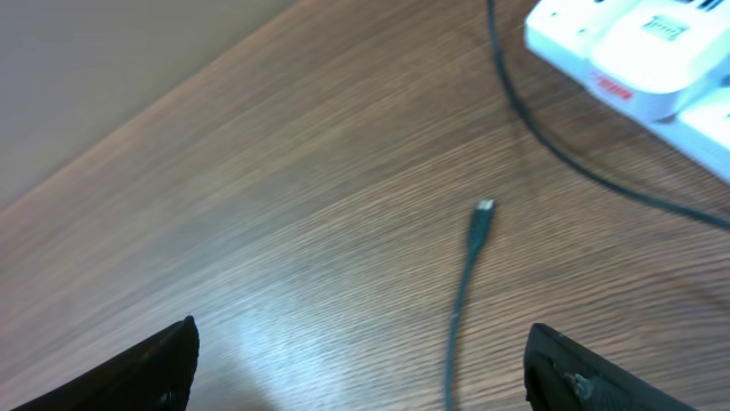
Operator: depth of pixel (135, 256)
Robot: 36.2 centimeters
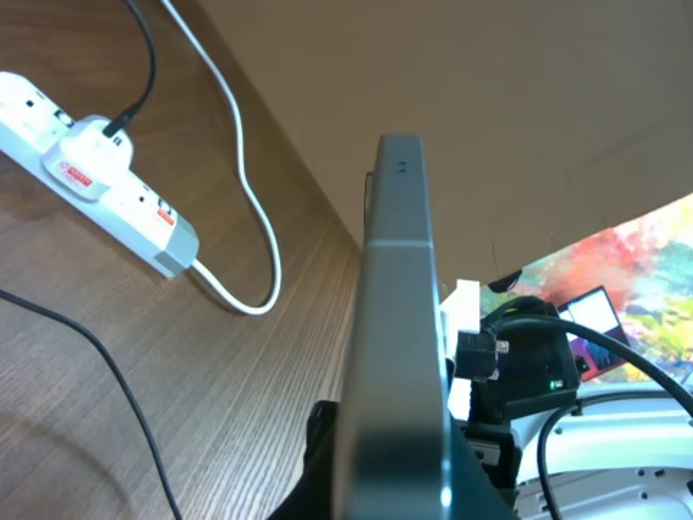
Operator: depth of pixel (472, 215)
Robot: 86.2 centimeters
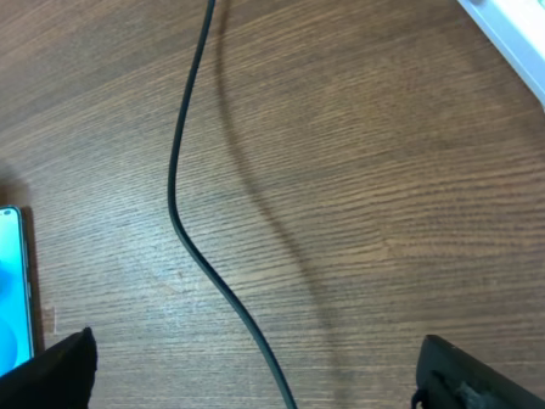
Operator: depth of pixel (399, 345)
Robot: 17.3 centimeters
